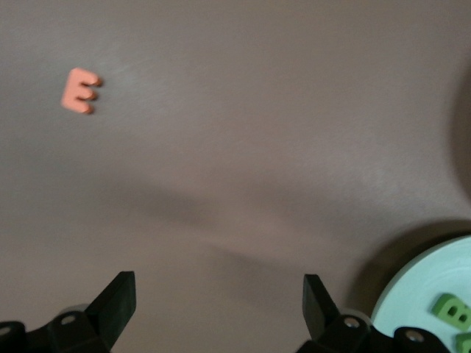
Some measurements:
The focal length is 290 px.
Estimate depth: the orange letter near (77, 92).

224mm

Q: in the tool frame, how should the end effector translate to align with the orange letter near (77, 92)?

Left: 117mm, up: 126mm

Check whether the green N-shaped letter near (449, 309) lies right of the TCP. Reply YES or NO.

YES

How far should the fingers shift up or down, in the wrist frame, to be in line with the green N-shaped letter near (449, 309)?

Down: 59mm

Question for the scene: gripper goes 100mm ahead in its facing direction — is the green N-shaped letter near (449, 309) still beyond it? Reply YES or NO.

NO

